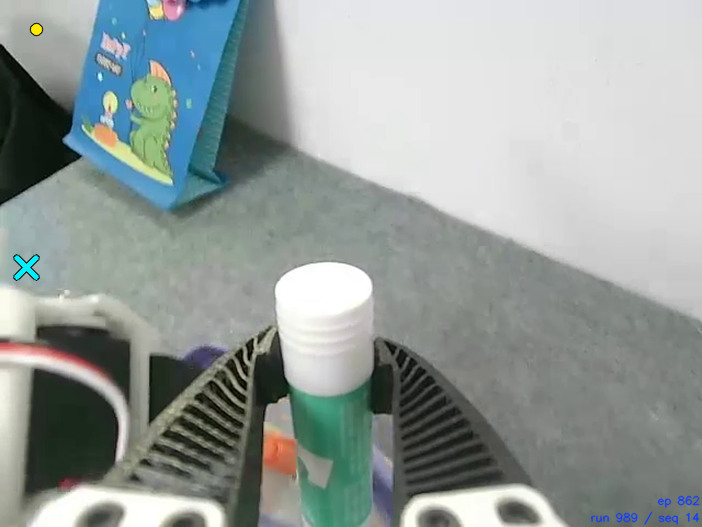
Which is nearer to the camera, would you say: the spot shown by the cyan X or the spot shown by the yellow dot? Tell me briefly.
The spot shown by the cyan X is closest.
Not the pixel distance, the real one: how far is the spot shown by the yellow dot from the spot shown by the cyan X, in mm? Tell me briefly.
Somewhere around 500 millimeters.
